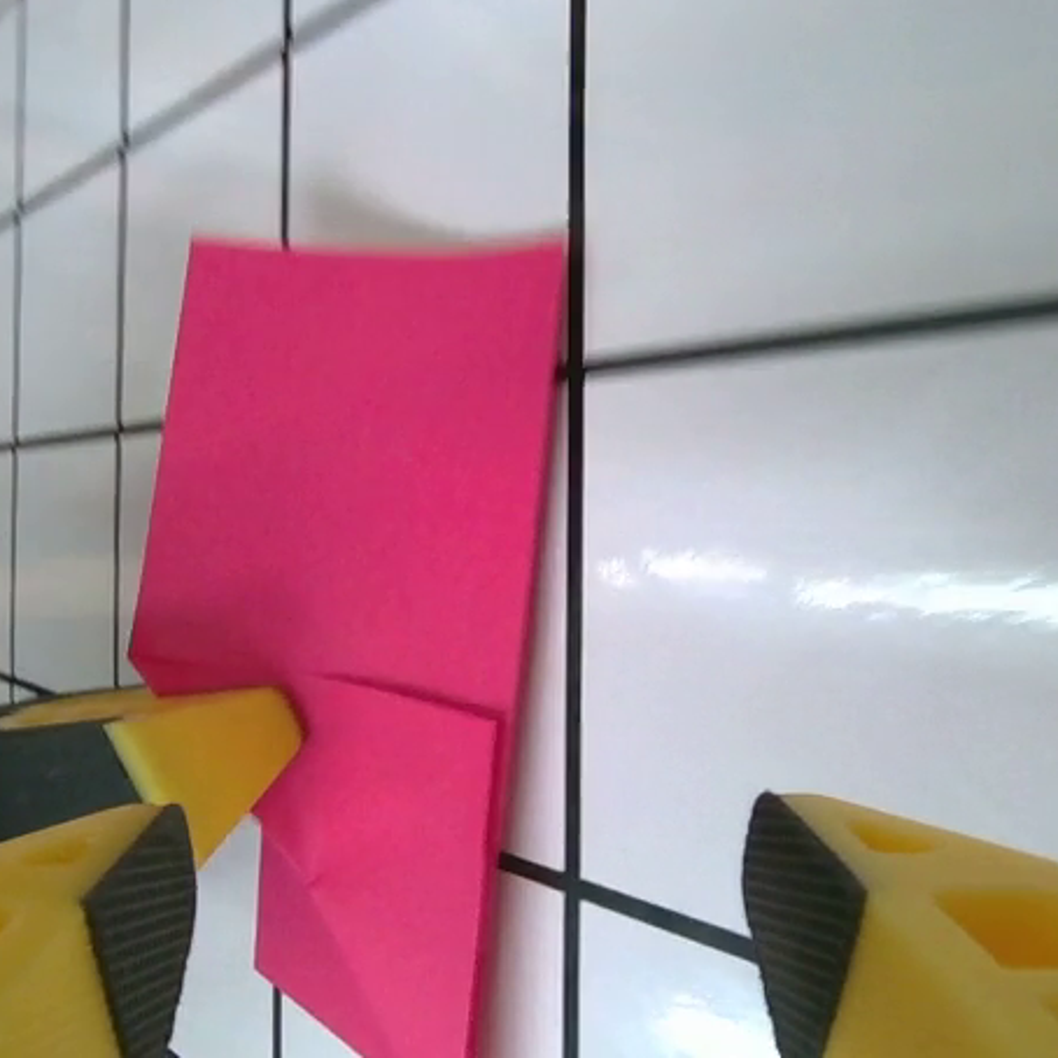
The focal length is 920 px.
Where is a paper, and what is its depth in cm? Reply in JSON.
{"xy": [353, 476], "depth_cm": 21.1}
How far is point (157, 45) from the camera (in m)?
0.306
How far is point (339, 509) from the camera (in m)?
0.213
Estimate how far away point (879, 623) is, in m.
0.138
